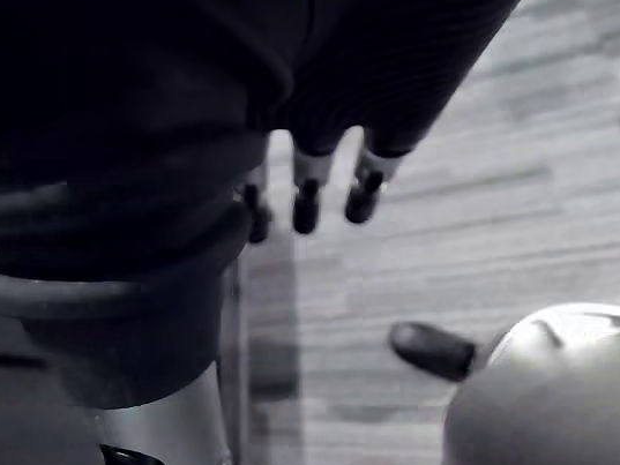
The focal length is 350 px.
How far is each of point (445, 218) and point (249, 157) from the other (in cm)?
58.6

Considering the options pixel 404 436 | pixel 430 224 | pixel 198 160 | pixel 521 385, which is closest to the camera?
pixel 198 160

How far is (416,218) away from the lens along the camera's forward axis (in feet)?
1.998

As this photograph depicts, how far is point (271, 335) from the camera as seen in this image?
0.602m

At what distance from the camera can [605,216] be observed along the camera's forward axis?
0.561 meters

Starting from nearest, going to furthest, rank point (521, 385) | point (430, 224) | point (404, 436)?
point (521, 385)
point (404, 436)
point (430, 224)

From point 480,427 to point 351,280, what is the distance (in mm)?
467

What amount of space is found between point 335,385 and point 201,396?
523mm

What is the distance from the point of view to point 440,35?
0.243ft

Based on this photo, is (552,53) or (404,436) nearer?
(404,436)

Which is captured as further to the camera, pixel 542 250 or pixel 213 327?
pixel 542 250

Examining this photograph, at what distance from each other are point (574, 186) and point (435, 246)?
0.225m

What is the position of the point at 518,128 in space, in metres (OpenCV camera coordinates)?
(0.345, -0.172, 0.624)

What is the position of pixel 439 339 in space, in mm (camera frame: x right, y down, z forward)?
(191, 160, 529)

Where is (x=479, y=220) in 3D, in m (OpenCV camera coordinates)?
(0.274, -0.018, 0.595)

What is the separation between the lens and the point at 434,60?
0.082 m

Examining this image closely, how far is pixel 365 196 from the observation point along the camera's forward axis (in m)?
0.169

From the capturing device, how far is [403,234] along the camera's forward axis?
0.605 m

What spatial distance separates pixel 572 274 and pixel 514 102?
0.975ft

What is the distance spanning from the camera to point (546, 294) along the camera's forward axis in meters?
0.542

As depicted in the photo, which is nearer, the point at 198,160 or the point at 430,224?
the point at 198,160

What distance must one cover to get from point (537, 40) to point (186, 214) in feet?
2.612

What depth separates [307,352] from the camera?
22.73 inches
